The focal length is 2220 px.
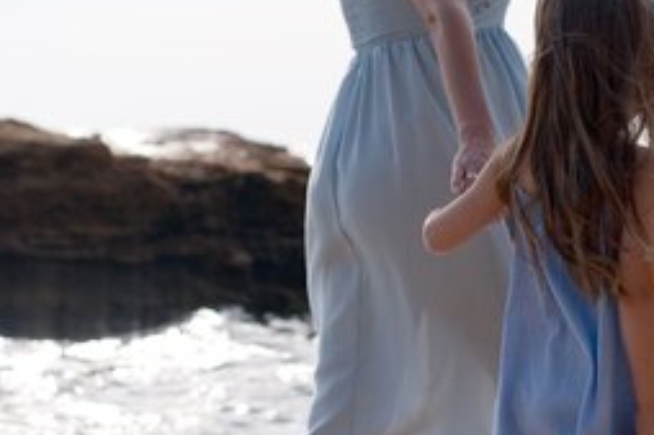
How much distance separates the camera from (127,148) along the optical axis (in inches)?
603

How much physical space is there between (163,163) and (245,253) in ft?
2.76

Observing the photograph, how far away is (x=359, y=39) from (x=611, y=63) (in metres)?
1.31

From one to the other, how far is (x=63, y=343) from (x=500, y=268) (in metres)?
8.26

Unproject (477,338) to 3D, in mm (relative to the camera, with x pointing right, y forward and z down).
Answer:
(330, 4871, 265)

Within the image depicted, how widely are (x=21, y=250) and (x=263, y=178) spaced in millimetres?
1786

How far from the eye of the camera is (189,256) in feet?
49.3

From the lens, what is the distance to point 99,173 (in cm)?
1493

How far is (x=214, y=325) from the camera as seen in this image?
13.5 metres

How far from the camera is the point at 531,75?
3.91 metres

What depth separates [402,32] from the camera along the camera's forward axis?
4.97 meters

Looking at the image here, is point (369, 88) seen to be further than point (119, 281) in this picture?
No

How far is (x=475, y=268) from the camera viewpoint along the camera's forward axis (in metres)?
4.84

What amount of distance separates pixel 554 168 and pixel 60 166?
36.9ft

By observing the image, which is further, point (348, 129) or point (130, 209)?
point (130, 209)

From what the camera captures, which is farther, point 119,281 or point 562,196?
point 119,281

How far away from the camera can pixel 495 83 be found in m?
4.87

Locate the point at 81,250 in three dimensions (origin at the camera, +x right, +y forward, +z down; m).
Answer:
(-1.63, 14.75, 0.22)

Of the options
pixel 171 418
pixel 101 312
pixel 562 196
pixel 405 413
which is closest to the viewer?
pixel 562 196

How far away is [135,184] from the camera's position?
1498cm

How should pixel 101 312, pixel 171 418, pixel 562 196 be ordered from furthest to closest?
pixel 101 312, pixel 171 418, pixel 562 196

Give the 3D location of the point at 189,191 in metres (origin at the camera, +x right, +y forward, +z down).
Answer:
(-0.94, 15.19, -0.18)

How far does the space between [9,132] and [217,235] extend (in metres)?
1.57
